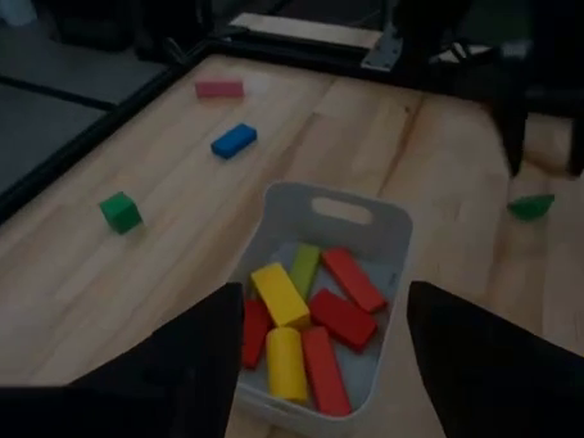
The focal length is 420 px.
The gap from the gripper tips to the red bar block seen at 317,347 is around 24.7 centimetres.
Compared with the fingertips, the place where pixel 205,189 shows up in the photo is higher.
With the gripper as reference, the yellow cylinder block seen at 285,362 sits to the left.
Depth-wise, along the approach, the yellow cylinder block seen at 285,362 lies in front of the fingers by 17.5 centimetres.
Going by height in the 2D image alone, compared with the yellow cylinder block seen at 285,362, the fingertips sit higher.
